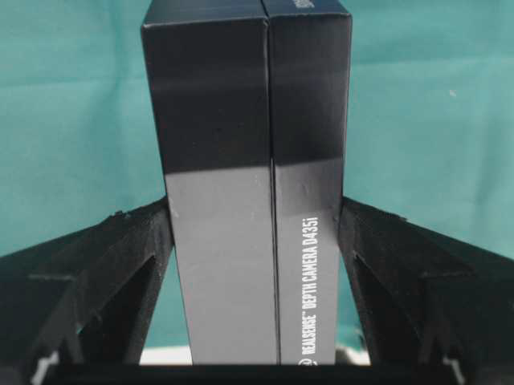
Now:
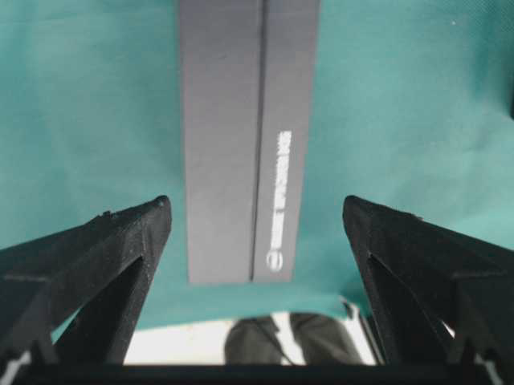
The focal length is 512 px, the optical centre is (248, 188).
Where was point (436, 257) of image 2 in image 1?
on the gripper
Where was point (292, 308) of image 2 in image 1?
hidden
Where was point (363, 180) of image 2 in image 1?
hidden
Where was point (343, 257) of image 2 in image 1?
hidden
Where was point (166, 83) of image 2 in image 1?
hidden
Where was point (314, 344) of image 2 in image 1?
out of view
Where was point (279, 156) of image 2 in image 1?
moved
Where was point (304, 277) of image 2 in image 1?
hidden
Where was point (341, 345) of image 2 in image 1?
out of view
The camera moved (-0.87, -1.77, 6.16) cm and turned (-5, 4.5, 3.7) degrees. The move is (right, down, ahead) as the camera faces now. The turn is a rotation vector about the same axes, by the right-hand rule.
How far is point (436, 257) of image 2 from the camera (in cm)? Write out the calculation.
Match in image 1: it moves with the camera, so can't triangulate
Depth by eye: about 10.5 cm
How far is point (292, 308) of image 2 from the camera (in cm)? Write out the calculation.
Match in image 1: hidden, so can't triangulate
Depth by eye: about 40.0 cm
